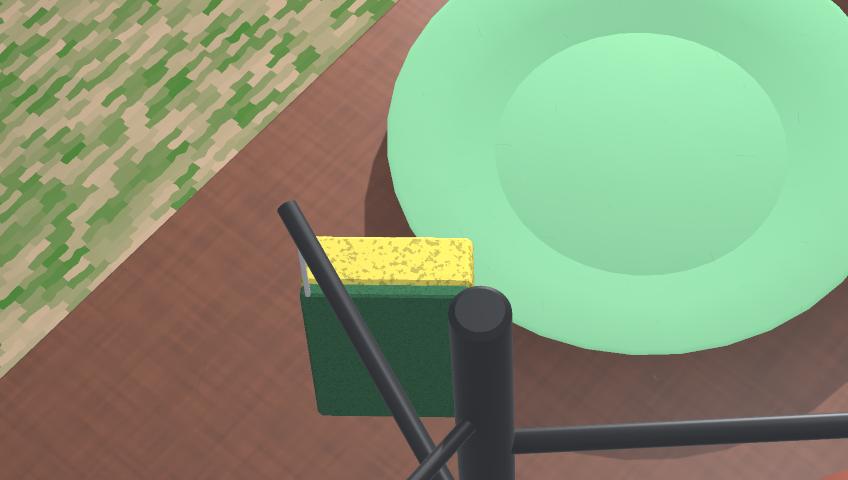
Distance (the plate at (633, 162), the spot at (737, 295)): 10 cm
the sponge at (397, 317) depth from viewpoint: 95 cm
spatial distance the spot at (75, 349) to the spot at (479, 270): 20 cm
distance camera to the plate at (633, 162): 117 cm
